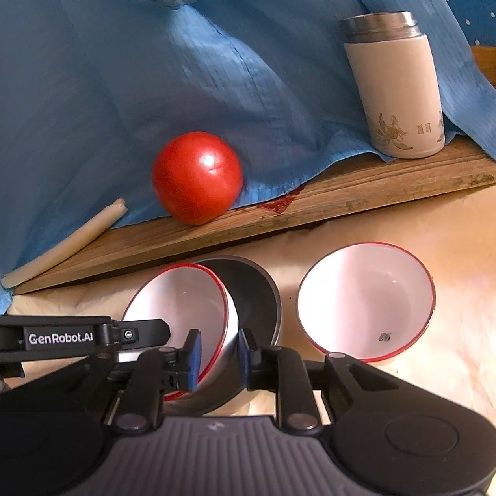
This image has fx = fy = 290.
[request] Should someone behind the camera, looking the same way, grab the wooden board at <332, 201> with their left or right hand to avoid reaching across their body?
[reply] Right
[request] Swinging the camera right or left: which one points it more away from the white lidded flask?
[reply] Left
